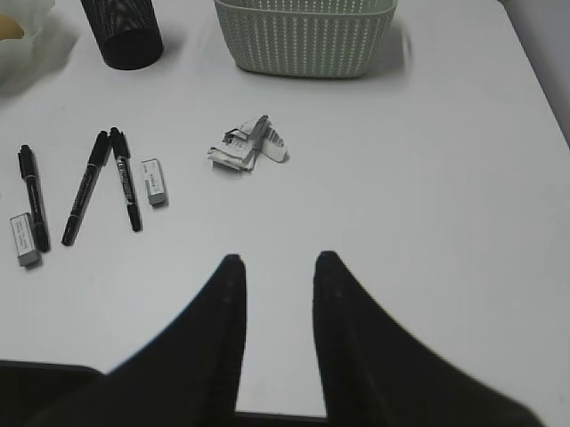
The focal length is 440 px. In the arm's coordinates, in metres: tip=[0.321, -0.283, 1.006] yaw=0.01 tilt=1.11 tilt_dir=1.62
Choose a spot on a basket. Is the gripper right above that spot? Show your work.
Basket: at (303, 40)
Spot straight below the gripper: below the image
Gap right in the image ~ 0.019 m
Gap up in the image ~ 0.367 m
Image right, in the arm's axes = (cos(yaw), sin(yaw)) = (cos(0.01), sin(0.01)) = (1.000, 0.010)
Image up, in the arm's axes = (-sin(yaw), cos(yaw)) = (-0.010, 1.000)
Move = gap right * image right + gap up * image up = 0.019 * (1.000, 0.010) + 0.367 * (-0.010, 1.000) = (0.015, 0.367) m
Goal = tip + move = (0.321, -0.283) + (0.015, 0.367) = (0.336, 0.084) m
Length of the move = sqrt(0.015**2 + 0.367**2) = 0.367 m
Lined up (within 0.02 m)? 0.367 >= 0.02, so no
